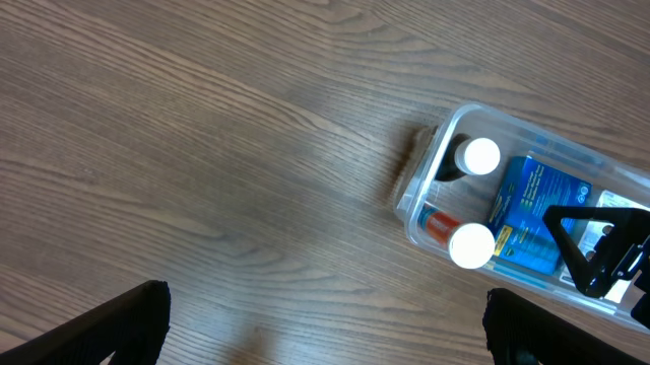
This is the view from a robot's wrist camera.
the white cap seen at (472, 238), width
(in centimeters) No need to be exact. Tell me briefly. -> roughly 3 centimetres
Work out how far the white cap seen at (472, 238) is from the bottle seen at (472, 155). (in centimeters) No need to be exact. Answer in a sentence. -> It's about 7 centimetres.
